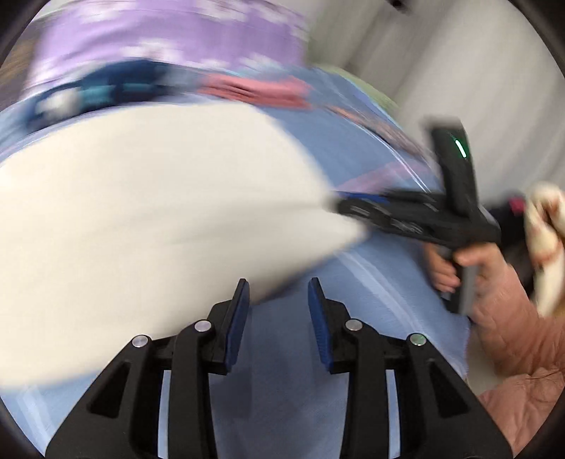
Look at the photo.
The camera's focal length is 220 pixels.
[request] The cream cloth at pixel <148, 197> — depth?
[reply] 157 mm.
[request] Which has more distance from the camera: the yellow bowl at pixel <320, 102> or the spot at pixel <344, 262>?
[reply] This photo doesn't show any yellow bowl.
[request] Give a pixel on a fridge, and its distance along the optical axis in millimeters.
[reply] I can't see the fridge here.
